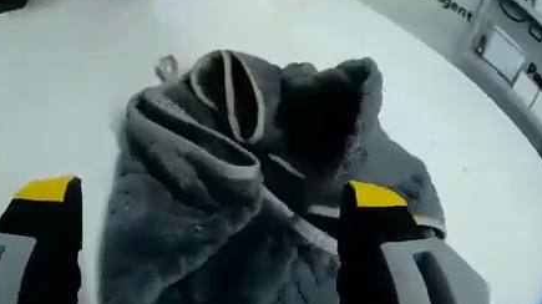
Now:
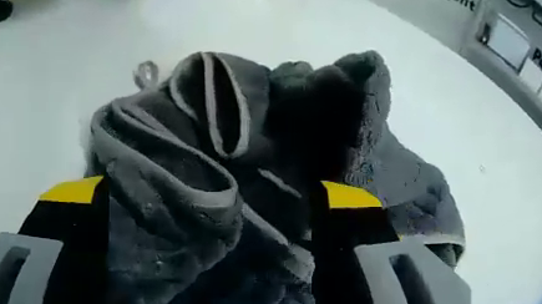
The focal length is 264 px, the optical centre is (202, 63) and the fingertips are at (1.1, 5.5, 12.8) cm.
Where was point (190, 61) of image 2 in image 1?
[209, 57]
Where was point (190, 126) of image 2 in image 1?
[210, 115]
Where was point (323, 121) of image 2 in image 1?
[326, 114]
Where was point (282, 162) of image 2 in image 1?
[290, 149]
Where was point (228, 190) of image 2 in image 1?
[253, 165]
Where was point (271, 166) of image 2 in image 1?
[280, 152]
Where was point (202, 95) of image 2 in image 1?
[222, 87]
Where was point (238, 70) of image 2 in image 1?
[254, 68]
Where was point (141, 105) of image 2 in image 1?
[167, 95]
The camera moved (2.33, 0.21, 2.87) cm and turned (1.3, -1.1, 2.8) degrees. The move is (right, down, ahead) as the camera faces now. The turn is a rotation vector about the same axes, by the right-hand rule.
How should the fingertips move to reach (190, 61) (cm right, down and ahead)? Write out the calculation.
Match in image 1: (209, 57)
Lens distortion: small
With the camera's turn undone = (209, 57) rotated by (-1.3, 1.1, -2.8) degrees = (214, 63)
Parallax in x = 214 - 190 = 24 px
Pixels from centre = 214 - 202 = 12 px
Depth = (focal length * move right - pixels from centre * move ahead) / parallax = (264 * 2.33 - 12 * 2.87) / 24 = (615.12 - 34.44) / 24 = 580.68 / 24 = 24.2 cm
Right of the camera = (x - centre x) * depth / focal length = (190 - 202) * 24.2 / 264 = -1.1 cm
Down from the camera = (y - centre y) * depth / focal length = (61 - 63) * 24.2 / 264 = -0.2 cm
Offset = (right, down, depth) - fingertips = (-1.1, -0.2, 24.2) - (1.1, 5.5, 12.8) = (-2.2, -5.7, 11.4) cm
If I closed now, would that point be between the fingertips? no
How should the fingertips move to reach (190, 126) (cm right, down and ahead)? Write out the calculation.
Match in image 1: (210, 115)
Lens distortion: small
With the camera's turn undone = (210, 115) rotated by (-1.3, 1.1, -2.8) degrees = (218, 121)
Parallax in x = 218 - 190 = 28 px
Pixels from centre = 218 - 202 = 16 px
Depth = (focal length * move right - pixels from centre * move ahead) / parallax = (264 * 2.33 - 16 * 2.87) / 28 = (615.12 - 45.92) / 28 = 569.2 / 28 = 20.3 cm
Right of the camera = (x - centre x) * depth / focal length = (190 - 202) * 20.3 / 264 = -0.9 cm
Down from the camera = (y - centre y) * depth / focal length = (126 - 63) * 20.3 / 264 = 4.8 cm
Offset = (right, down, depth) - fingertips = (-0.9, 4.8, 20.3) - (1.1, 5.5, 12.8) = (-2.0, -0.7, 7.5) cm
If I closed now, would that point be between the fingertips? no
